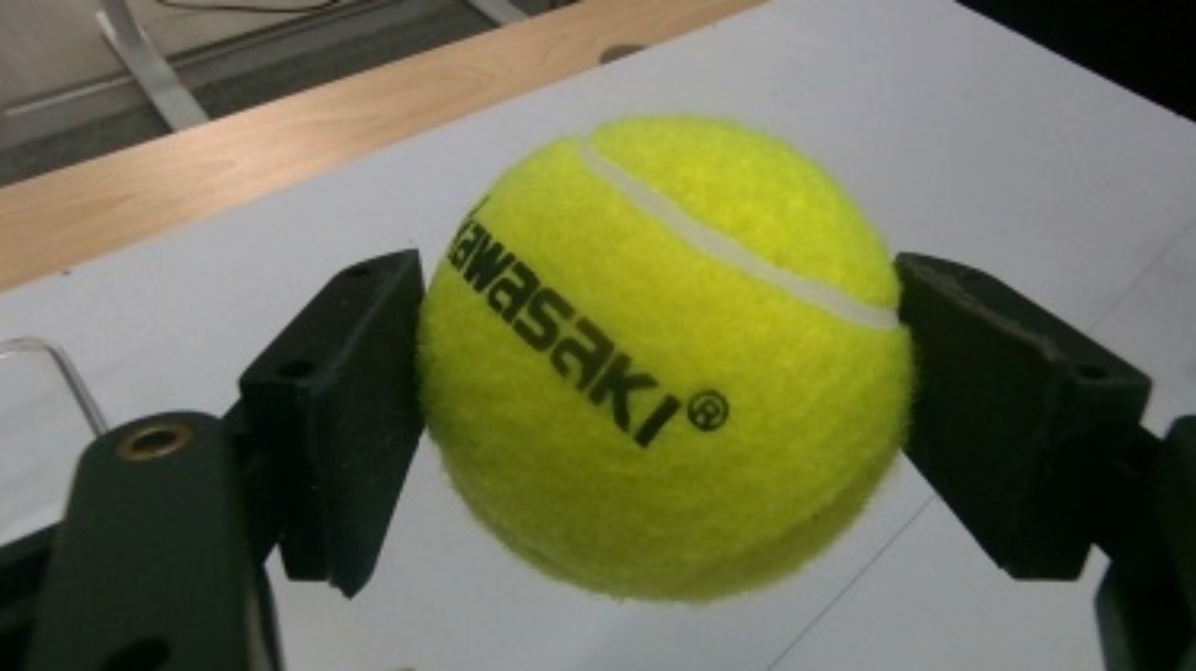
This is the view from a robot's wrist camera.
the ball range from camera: 82 millimeters.
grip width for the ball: 67 millimeters.
